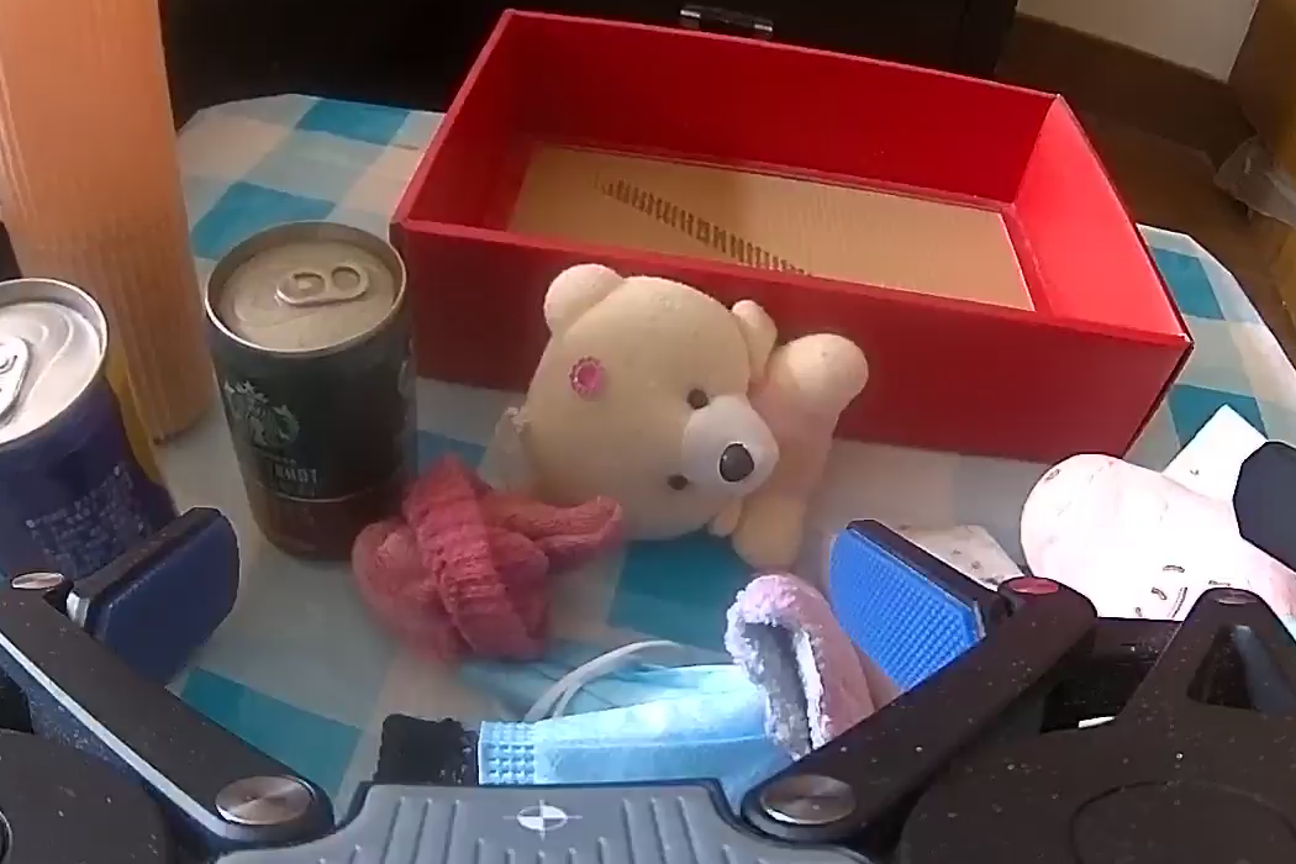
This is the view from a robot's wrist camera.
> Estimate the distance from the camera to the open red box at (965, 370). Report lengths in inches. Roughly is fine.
Its depth is about 11 inches.
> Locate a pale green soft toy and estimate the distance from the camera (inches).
The camera can't see the pale green soft toy from here.
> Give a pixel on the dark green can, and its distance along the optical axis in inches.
(315, 382), 9 inches
